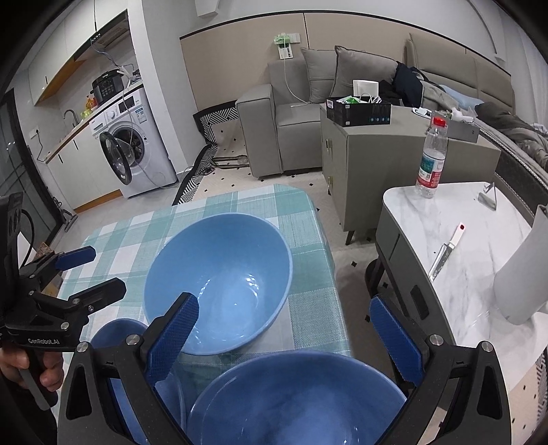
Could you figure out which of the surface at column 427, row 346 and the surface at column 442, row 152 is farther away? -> the surface at column 442, row 152
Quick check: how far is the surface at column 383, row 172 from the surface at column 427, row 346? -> ~608 mm
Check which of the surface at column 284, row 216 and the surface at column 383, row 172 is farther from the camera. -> the surface at column 383, row 172
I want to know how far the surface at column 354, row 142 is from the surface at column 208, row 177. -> ~1210 mm
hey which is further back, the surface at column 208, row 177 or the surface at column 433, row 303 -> the surface at column 208, row 177
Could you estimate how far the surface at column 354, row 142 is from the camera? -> ~500 mm
